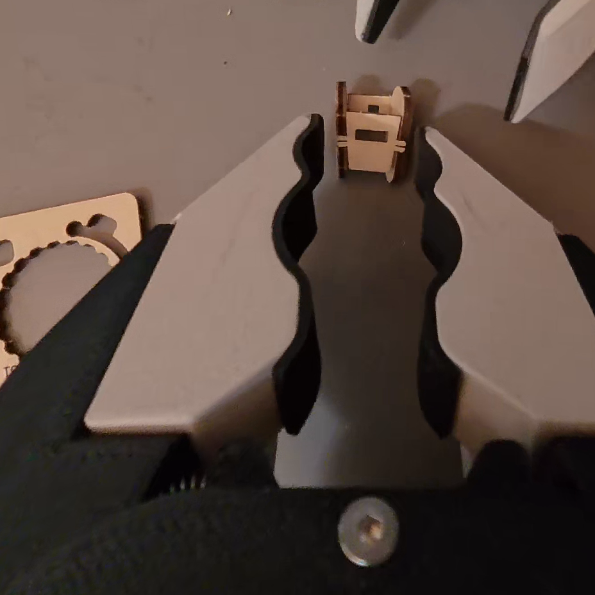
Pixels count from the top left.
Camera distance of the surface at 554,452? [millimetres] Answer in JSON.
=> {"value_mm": 64}
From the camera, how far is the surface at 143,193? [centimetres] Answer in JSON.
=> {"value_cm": 16.2}
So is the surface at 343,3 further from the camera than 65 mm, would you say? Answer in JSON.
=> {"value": true}
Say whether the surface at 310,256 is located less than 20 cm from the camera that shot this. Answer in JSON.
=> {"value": true}
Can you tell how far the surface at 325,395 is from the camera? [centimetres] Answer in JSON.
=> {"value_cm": 15.3}
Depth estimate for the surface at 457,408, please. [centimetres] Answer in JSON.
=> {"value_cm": 7.5}
